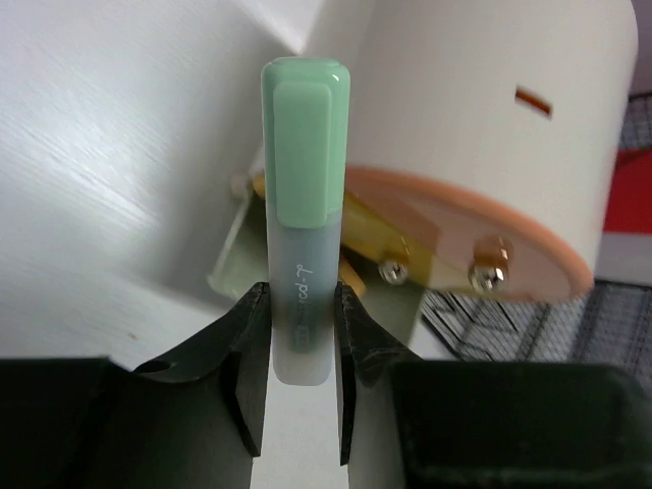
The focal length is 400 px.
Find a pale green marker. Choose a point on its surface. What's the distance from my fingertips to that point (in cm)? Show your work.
Where the fingertips would meet: at (303, 293), depth ≈ 14.9 cm
Pale green marker: at (307, 91), depth ≈ 10.3 cm
Forward = object depth - fingertip depth = 10.3 - 14.9 = -4.6 cm
Right of the fingertips ≈ 0.2 cm
Down from the fingertips ≈ -5.7 cm
Straight-line distance = √(forward² + right² + down²) = √((-4.6)² + 0.2² + (-5.7)²) = 7.3 cm
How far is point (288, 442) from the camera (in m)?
0.420
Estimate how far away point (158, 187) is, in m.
0.322
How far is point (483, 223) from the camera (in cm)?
19.2
